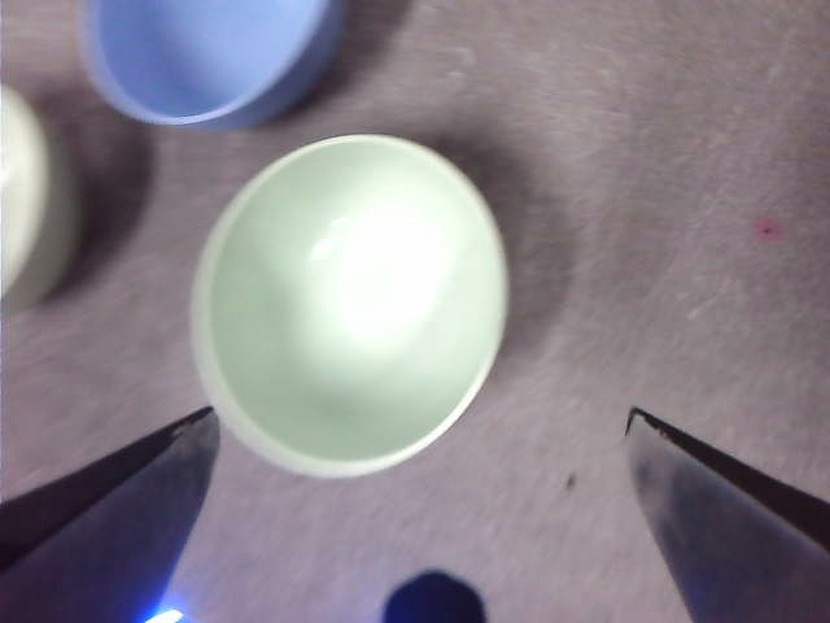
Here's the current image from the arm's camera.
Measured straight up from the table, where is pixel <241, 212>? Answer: It's 0.047 m up.
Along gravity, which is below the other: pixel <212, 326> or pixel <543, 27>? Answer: Pixel <543, 27> is lower.
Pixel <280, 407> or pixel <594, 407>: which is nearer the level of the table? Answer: It's pixel <594, 407>.
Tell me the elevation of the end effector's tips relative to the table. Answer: I'd estimate 0.140 m.
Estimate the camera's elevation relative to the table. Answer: The camera is at 0.270 m.
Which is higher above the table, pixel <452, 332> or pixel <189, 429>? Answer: It's pixel <189, 429>.
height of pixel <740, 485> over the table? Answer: Its height is 0.185 m.
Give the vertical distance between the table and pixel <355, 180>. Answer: Its height is 0.031 m.
